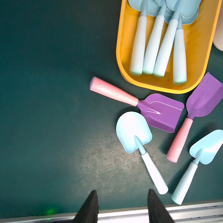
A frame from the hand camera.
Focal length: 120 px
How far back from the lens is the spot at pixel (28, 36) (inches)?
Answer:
10.2 inches
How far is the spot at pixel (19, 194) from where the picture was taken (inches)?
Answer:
11.6 inches
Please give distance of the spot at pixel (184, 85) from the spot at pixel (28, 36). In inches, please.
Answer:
12.2 inches
